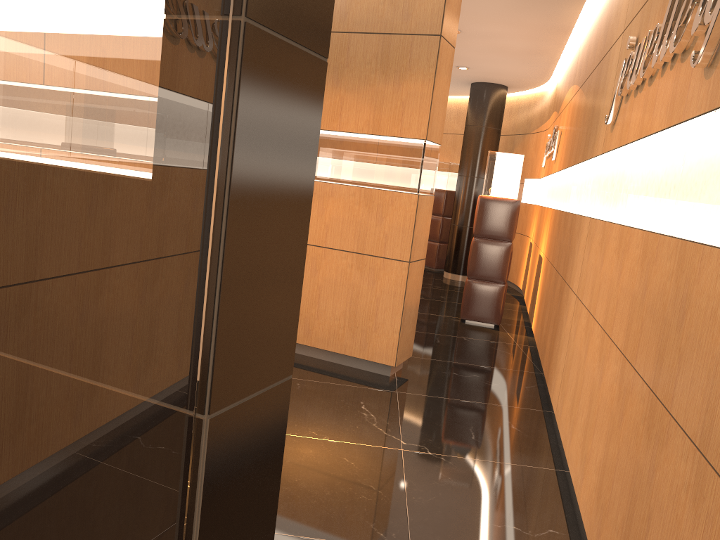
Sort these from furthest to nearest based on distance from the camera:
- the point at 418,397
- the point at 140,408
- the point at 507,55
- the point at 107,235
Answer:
1. the point at 507,55
2. the point at 418,397
3. the point at 140,408
4. the point at 107,235

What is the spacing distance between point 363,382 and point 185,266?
11.7ft

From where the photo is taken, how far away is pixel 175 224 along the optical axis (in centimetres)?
120

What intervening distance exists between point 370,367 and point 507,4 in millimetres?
3681

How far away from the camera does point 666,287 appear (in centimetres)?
210

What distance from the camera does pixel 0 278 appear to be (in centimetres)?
79

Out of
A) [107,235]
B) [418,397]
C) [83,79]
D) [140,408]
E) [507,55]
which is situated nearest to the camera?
[83,79]

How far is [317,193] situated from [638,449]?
11.0ft

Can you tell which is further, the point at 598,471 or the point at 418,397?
the point at 418,397

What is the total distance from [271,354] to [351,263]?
3.29 meters

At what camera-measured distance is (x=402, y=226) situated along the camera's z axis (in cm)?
474

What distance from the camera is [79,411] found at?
99cm

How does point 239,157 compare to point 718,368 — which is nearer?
point 239,157

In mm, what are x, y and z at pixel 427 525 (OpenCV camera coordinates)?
(309, 1163, 2837)

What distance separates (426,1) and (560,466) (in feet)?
10.8

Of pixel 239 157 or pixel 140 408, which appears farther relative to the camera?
pixel 239 157

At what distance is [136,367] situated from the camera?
3.74 feet

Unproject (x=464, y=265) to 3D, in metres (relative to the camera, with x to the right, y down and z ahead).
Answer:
(1.78, -0.08, 10.62)

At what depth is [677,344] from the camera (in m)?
1.90

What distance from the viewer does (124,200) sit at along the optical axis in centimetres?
103

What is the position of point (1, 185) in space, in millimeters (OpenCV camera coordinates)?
(-441, -104, 766)

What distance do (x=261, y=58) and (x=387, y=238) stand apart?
3447 millimetres

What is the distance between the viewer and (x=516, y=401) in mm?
4730
